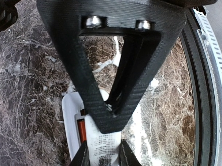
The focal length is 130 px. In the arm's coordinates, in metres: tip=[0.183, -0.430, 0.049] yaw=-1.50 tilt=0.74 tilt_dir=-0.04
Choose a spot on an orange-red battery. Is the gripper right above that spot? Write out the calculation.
Orange-red battery: pixel (82, 128)
Spot straight below the gripper: (104, 145)
Gap right in the image ≈ -0.018 m
Gap up in the image ≈ 0.013 m
Image right, in the arm's axes = (cos(yaw), sin(yaw)) = (cos(-1.50), sin(-1.50)) = (0.071, -0.997)
Image up, in the arm's axes = (-sin(yaw), cos(yaw)) = (0.997, 0.071)
Move = gap right · image right + gap up · image up = -0.018 · (0.071, -0.997) + 0.013 · (0.997, 0.071) = (0.012, 0.019) m
New position = tip + move = (0.183, -0.430) + (0.012, 0.019) = (0.195, -0.411) m
Distance to move = √(0.012² + 0.019²) = 0.022 m
Lined up (within 0.02 m)? 0.022 ≥ 0.02, so no
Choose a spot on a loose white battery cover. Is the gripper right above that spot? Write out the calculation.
Loose white battery cover: pixel (103, 144)
Spot straight below the gripper: (104, 145)
Gap right in the image ≈ -0.002 m
Gap up in the image ≈ 0.003 m
Image right, in the arm's axes = (cos(yaw), sin(yaw)) = (cos(-1.50), sin(-1.50)) = (0.071, -0.997)
Image up, in the arm's axes = (-sin(yaw), cos(yaw)) = (0.997, 0.071)
Move = gap right · image right + gap up · image up = -0.002 · (0.071, -0.997) + 0.003 · (0.997, 0.071) = (0.003, 0.002) m
New position = tip + move = (0.183, -0.430) + (0.003, 0.002) = (0.186, -0.428) m
Distance to move = √(0.003² + 0.002²) = 0.004 m
Lined up (within 0.02 m)? 0.004 < 0.02, so yes
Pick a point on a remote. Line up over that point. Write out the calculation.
Remote: pixel (69, 115)
Spot straight below the gripper: (104, 145)
Gap right in the image ≈ -0.031 m
Gap up in the image ≈ 0.025 m
Image right, in the arm's axes = (cos(yaw), sin(yaw)) = (cos(-1.50), sin(-1.50)) = (0.071, -0.997)
Image up, in the arm's axes = (-sin(yaw), cos(yaw)) = (0.997, 0.071)
Move = gap right · image right + gap up · image up = -0.031 · (0.071, -0.997) + 0.025 · (0.997, 0.071) = (0.023, 0.033) m
New position = tip + move = (0.183, -0.430) + (0.023, 0.033) = (0.206, -0.397) m
Distance to move = √(0.023² + 0.033²) = 0.040 m
Already lined up (within 0.02 m)? 0.040 ≥ 0.02, so no
